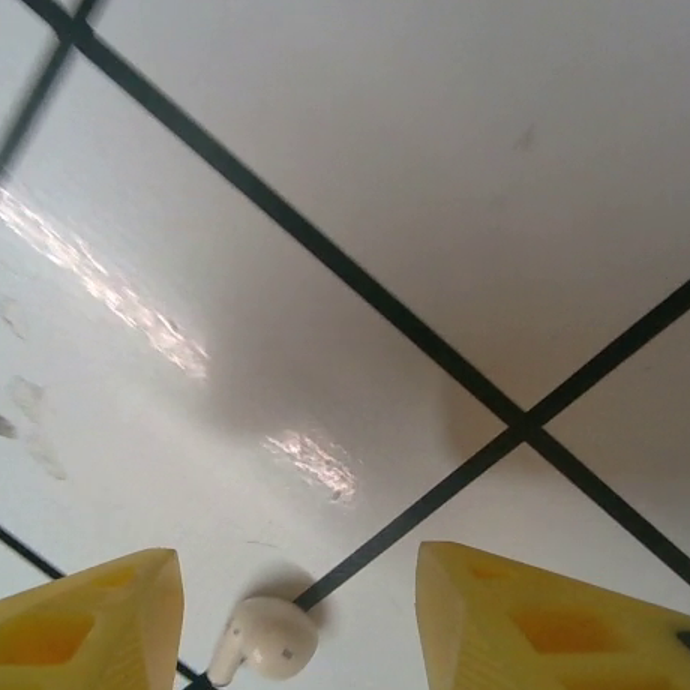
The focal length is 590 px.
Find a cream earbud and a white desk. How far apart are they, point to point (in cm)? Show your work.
Cream earbud: pixel (269, 644), depth ≈ 12.4 cm
White desk: pixel (404, 171), depth ≈ 9.2 cm
Gap across the image ≈ 9.2 cm
Depth gap = 12.4 - 9.2 = 3.2 cm
Distance = √(gap across the image² + depth gap²) = √(9.2² + 3.2²) = 9.7 cm
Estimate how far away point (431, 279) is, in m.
0.098
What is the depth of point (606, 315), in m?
0.095
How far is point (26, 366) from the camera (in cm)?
11.8
